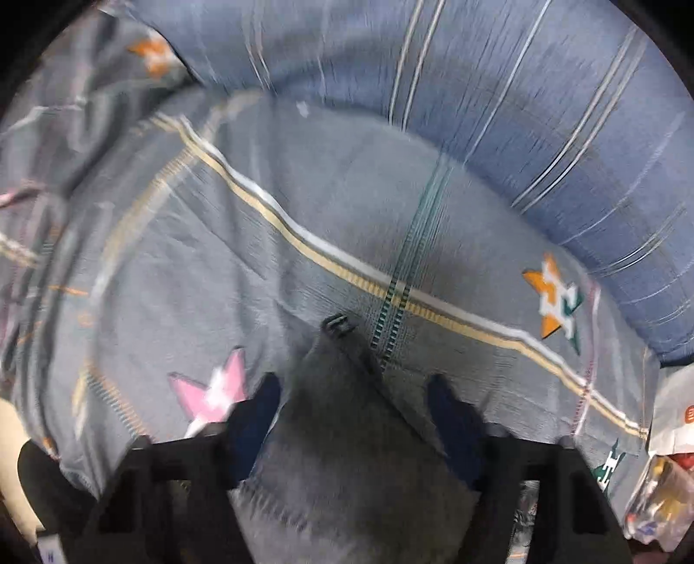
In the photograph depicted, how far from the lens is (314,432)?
0.525ft

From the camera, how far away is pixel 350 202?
20.7cm

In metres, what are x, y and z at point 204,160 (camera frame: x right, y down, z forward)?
(-0.136, -0.133, 0.197)

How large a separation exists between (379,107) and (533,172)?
0.501ft

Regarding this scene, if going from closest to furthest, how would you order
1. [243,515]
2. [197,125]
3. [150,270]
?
[243,515] → [150,270] → [197,125]

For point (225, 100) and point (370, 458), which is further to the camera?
point (225, 100)

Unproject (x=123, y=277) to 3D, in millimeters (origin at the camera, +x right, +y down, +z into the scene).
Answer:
(-185, -20, 161)

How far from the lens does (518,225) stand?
238 mm

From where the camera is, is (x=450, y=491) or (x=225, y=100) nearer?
(x=450, y=491)

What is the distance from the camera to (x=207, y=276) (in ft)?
0.564

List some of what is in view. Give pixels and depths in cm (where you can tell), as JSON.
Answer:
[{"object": "blue plaid pillow", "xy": [477, 87]}, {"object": "jeans", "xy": [347, 434], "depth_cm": 16.3}]

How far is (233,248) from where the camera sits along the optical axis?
0.178m

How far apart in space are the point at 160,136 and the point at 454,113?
30.5cm

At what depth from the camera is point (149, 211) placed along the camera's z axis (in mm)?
176

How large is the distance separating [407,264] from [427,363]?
75 millimetres

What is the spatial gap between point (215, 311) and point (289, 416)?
86 millimetres

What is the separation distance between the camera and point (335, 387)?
0.169 metres

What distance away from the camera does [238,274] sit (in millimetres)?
175
